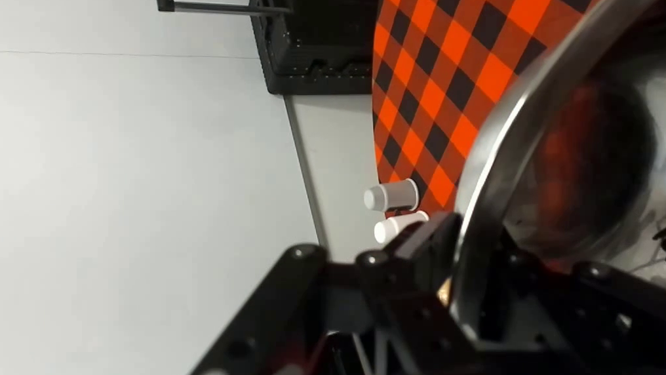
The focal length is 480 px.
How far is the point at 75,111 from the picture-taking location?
1.493 m

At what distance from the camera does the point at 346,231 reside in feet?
5.631

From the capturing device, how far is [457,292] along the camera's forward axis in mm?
140

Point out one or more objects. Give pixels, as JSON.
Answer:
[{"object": "dish", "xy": [550, 120]}]

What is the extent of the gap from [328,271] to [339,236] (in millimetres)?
1577

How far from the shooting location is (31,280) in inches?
50.27

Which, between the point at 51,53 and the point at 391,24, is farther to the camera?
the point at 51,53

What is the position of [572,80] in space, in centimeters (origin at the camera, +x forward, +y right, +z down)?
(12.7, 6.5, -2.9)

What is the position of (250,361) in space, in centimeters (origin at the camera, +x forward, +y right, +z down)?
(8.9, -1.5, 3.2)

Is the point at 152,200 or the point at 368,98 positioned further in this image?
the point at 368,98

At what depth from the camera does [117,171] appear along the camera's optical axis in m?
1.472

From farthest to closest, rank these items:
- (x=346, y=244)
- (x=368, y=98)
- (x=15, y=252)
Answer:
(x=368, y=98) > (x=346, y=244) > (x=15, y=252)

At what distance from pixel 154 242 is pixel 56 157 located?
1.195 ft

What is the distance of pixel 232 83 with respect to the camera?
1765mm

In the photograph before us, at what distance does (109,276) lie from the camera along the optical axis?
4.436 ft

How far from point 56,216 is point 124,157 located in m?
0.250

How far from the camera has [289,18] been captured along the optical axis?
5.423ft

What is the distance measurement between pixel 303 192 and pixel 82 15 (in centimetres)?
93.4
